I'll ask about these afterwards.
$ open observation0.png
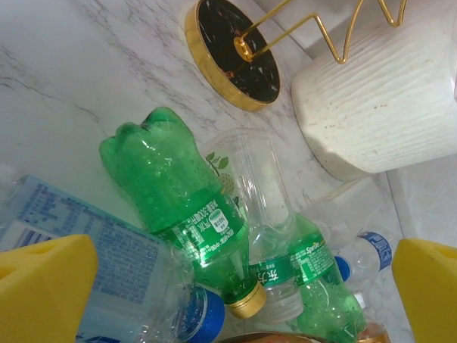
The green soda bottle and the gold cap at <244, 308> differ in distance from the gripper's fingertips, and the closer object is the green soda bottle.
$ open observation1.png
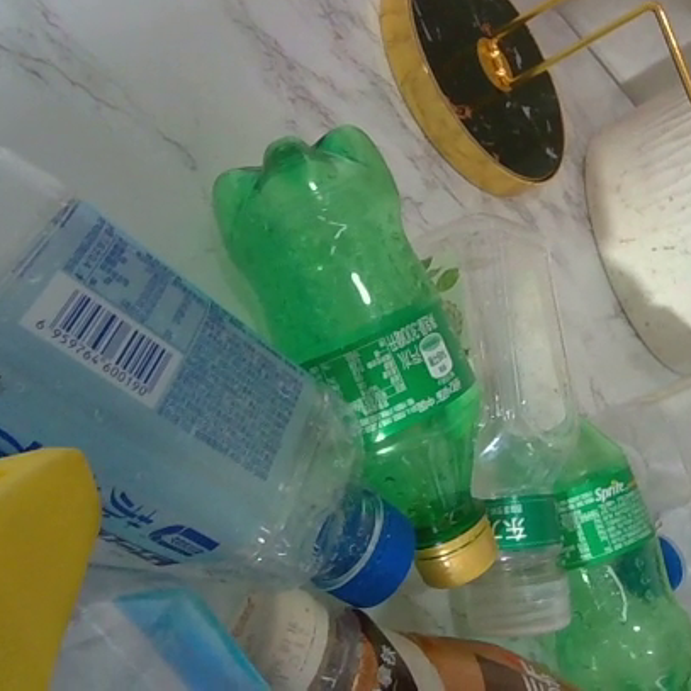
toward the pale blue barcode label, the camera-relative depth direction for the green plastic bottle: closer
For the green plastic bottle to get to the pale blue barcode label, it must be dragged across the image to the left.
